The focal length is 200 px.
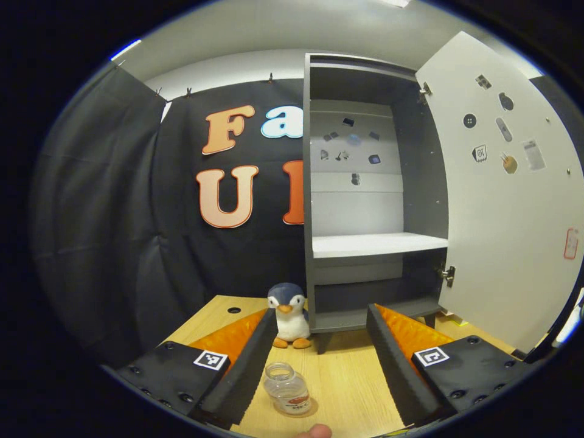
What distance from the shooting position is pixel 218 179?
2.932 feet

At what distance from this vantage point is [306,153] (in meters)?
0.375

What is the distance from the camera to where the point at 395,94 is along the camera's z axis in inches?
20.81

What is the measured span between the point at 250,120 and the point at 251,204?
0.521 m

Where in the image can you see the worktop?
(349,377)

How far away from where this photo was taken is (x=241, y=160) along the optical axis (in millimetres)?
895

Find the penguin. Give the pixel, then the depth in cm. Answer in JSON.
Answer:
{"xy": [290, 316], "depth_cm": 47.9}

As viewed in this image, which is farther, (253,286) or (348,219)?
(253,286)

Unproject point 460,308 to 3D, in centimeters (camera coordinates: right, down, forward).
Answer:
(38.2, 24.3, 28.0)

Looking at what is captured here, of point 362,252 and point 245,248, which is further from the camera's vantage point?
point 245,248

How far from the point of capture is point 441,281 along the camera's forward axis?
1.282 ft

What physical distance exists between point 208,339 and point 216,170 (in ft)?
3.069

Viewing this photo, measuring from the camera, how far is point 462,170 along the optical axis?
30.8 cm

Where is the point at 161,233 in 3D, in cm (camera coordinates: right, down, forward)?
(-69.9, 8.3, 86.7)

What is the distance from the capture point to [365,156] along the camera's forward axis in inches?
26.44

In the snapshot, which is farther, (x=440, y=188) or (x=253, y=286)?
(x=253, y=286)

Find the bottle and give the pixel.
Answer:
[288,389]

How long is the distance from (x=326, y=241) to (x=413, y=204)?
1.135ft

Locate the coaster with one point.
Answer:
[302,412]

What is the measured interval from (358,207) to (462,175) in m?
0.392

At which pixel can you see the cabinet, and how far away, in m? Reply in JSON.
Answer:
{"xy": [373, 182], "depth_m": 0.659}

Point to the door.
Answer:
(507,201)

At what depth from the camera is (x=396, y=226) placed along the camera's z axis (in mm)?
660
